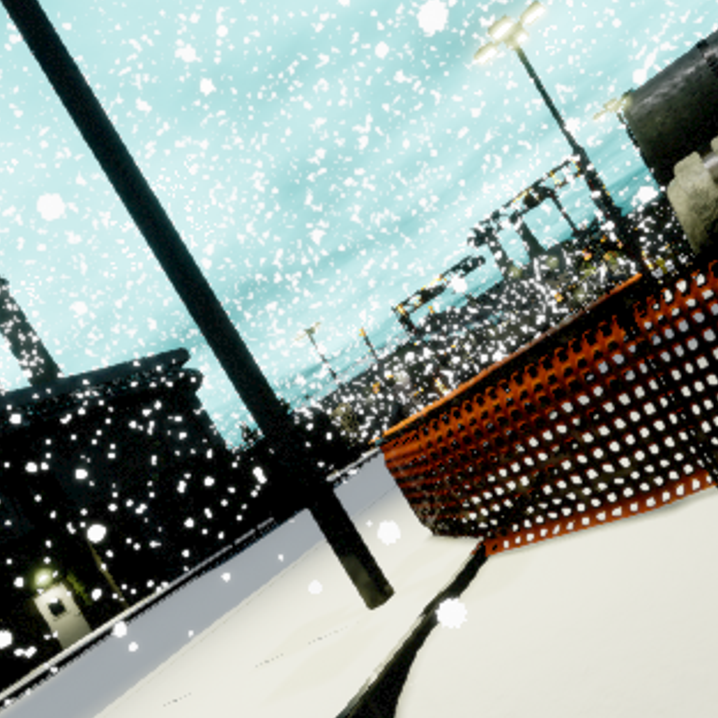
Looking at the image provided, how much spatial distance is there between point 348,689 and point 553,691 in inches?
52.6

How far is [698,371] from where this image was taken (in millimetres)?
4072

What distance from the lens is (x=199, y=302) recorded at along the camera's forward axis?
5.68m

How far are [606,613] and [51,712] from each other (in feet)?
44.6

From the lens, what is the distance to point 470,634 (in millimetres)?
4154

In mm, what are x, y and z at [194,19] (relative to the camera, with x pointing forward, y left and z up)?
(10909, 2235, 4562)

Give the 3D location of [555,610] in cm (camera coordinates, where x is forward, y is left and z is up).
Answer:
(376, -106, -136)

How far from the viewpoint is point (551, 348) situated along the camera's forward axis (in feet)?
15.0

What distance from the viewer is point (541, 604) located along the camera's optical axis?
3942 mm

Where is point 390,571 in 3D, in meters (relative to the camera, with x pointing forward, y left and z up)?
(6.52, -0.29, -1.97)

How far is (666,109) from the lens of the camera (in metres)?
10.8

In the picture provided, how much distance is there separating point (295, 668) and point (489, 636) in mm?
1724

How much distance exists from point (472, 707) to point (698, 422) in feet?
6.68

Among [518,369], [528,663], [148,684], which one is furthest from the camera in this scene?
[148,684]

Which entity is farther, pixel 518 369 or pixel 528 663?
pixel 518 369

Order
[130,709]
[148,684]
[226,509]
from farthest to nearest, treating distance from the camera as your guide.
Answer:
[226,509], [148,684], [130,709]

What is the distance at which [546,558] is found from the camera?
15.5 feet

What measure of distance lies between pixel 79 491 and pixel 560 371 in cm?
3188

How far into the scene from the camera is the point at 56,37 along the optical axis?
236 inches

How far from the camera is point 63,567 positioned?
30.6 metres

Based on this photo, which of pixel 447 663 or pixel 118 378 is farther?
pixel 118 378

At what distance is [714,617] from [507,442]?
2321 mm
